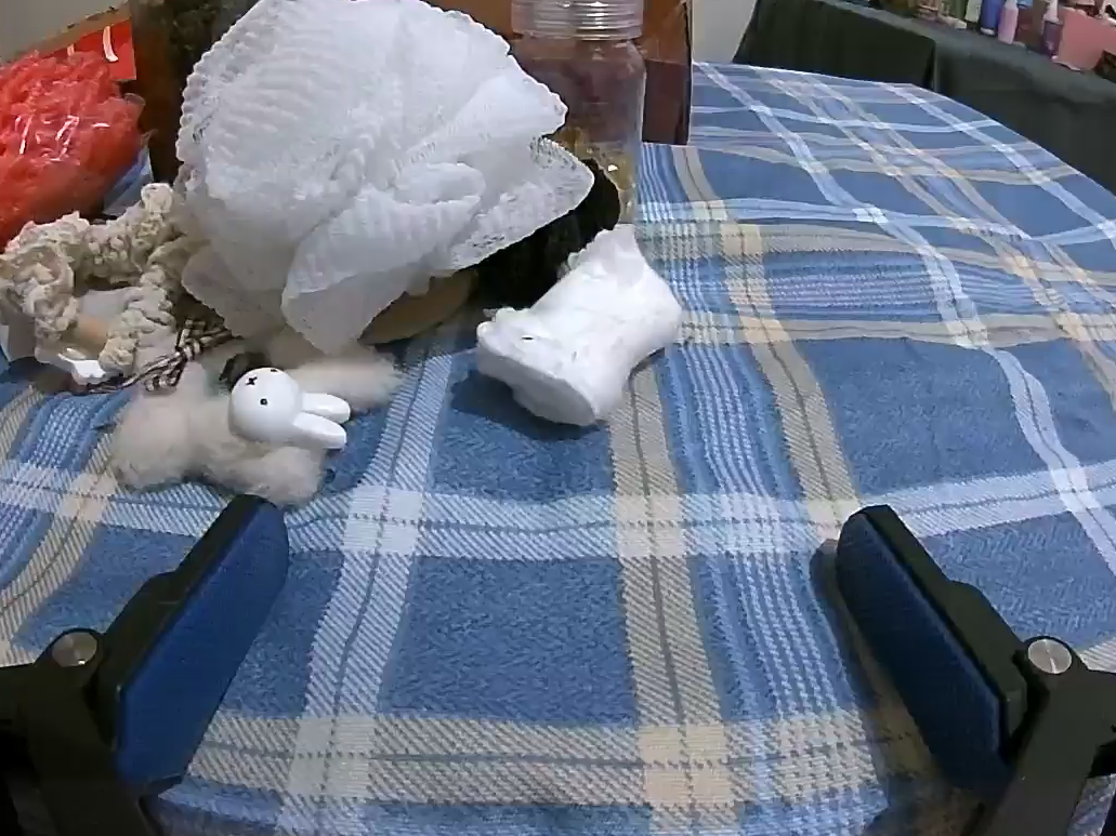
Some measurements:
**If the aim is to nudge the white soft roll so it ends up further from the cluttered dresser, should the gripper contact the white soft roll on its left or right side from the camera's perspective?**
right

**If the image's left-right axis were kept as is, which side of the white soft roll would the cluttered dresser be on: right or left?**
right

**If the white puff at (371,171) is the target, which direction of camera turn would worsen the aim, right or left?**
right

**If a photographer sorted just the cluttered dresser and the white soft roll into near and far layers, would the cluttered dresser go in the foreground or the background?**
the background

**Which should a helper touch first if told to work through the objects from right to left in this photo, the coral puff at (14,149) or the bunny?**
the bunny

